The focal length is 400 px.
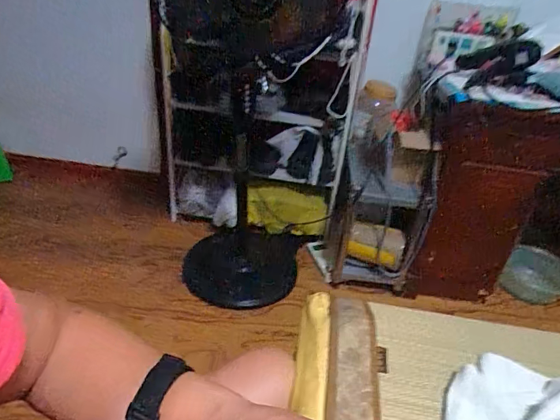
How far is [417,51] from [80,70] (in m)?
1.099

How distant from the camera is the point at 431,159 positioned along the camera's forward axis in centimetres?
117.6

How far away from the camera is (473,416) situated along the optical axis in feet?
1.510

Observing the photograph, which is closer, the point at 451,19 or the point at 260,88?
the point at 260,88

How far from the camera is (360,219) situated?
51.69 inches

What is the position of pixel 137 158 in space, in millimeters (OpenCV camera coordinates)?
(-559, -203, 1598)

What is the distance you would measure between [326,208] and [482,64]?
657mm

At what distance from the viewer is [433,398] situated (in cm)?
48.5

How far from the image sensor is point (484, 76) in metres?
1.123

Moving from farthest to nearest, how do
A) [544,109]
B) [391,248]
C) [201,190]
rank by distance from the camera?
[201,190] → [391,248] → [544,109]

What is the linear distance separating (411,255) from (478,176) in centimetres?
31.9

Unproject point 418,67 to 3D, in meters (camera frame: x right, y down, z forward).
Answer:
(0.470, -0.483, 1.365)

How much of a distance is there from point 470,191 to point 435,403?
0.844 m

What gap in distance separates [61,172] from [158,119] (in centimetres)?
49.7

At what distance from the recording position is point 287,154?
1.432m

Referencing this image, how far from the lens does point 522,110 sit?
103.6 centimetres

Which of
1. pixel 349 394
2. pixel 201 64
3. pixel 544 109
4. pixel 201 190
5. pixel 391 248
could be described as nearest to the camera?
pixel 349 394

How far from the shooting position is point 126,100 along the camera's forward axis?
138.1 centimetres

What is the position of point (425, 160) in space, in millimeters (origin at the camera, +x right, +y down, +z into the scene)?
(430, -148, 1190)

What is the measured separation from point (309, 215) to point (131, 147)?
734 millimetres

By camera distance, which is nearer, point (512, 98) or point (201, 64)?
point (512, 98)

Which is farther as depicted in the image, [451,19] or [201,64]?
[451,19]

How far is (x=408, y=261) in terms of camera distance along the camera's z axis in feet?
4.282
